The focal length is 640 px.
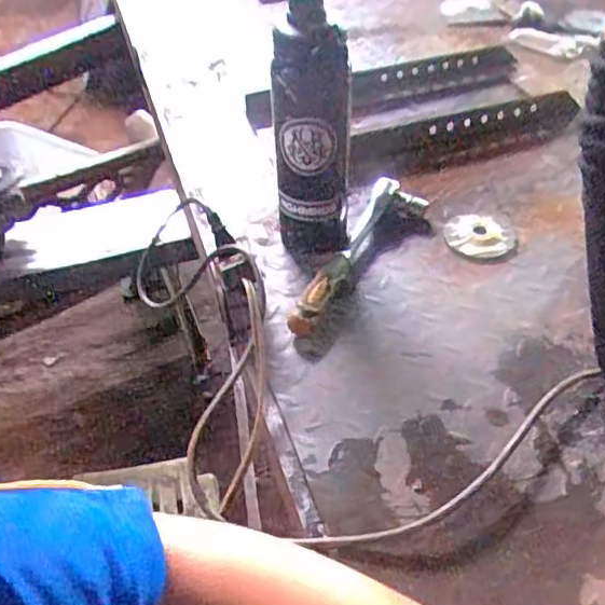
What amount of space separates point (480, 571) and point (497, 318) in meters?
0.258

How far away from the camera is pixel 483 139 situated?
902 millimetres

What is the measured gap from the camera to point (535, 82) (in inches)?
40.85

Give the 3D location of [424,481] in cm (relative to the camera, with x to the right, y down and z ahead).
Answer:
(9.7, 14.3, 51.2)

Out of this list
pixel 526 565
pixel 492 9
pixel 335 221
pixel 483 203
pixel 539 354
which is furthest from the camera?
pixel 492 9

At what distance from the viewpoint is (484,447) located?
0.533 m

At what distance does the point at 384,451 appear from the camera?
1.745 ft

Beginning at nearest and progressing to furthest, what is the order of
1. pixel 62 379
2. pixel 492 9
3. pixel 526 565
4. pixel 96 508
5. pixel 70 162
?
pixel 96 508, pixel 526 565, pixel 492 9, pixel 70 162, pixel 62 379

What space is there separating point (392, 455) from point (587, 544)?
0.158 m

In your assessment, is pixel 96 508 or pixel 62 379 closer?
pixel 96 508

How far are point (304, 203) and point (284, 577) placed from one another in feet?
1.405

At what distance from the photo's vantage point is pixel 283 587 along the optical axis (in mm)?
331

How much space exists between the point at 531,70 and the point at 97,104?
165.3 cm

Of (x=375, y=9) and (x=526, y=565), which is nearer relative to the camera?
(x=526, y=565)

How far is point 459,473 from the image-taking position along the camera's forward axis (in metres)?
0.514

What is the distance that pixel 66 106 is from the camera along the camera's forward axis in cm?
253.1

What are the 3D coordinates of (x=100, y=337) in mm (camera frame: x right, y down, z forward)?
(-625, 107, 2010)

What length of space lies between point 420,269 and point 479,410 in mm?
188

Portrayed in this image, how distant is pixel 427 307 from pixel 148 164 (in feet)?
3.162

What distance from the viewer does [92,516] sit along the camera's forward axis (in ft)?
1.059

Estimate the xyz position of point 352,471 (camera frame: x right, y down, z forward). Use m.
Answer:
(0.040, 0.137, 0.519)

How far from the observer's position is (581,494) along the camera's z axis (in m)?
0.505

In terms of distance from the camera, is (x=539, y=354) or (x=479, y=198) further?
(x=479, y=198)
